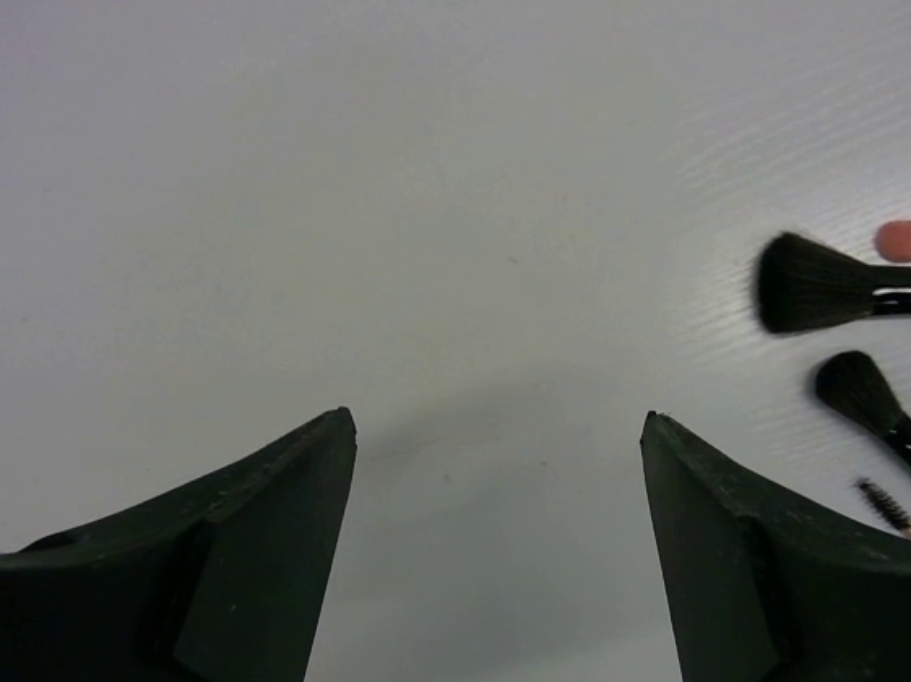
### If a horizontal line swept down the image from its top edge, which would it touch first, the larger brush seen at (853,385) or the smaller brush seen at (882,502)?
The larger brush.

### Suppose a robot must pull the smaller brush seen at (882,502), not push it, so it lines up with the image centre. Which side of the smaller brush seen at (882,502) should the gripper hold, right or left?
Left.

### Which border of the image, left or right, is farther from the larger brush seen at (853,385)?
Left.

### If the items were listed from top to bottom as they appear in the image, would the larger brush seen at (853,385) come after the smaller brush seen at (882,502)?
No.

